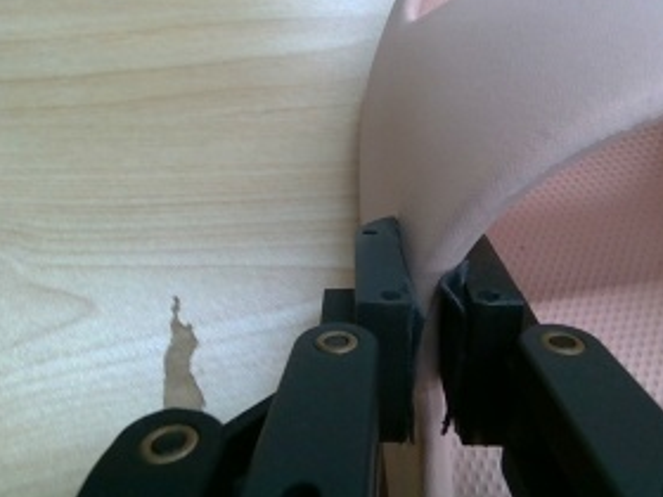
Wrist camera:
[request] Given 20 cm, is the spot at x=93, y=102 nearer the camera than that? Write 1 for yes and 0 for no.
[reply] 1
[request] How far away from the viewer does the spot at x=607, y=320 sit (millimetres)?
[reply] I'd say 141 mm.
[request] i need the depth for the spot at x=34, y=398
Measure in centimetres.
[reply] Depth: 11.9 cm.
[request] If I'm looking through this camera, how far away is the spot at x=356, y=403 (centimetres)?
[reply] 6.1 cm or so.
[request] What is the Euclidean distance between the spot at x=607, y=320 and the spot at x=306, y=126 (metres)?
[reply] Straight line: 0.104 m.
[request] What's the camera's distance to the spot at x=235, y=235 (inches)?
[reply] Looks like 5.5 in.
